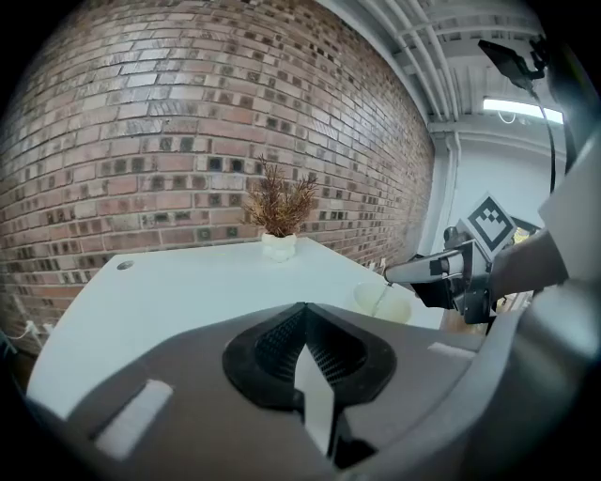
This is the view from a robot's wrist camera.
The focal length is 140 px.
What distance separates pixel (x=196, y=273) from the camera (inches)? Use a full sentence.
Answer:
The distance between the lens and pixel (x=196, y=273) is 12.0 in.
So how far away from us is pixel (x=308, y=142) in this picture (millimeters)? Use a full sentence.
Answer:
The distance between the lens and pixel (x=308, y=142) is 558 mm.
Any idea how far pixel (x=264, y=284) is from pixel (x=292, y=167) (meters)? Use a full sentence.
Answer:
Pixel (x=292, y=167) lies at a distance from pixel (x=264, y=284) of about 0.471 m.
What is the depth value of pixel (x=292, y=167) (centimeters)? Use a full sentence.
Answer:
The distance between the lens and pixel (x=292, y=167) is 55.7 cm.
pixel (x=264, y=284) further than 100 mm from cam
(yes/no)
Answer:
yes
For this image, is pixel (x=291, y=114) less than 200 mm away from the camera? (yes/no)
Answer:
no
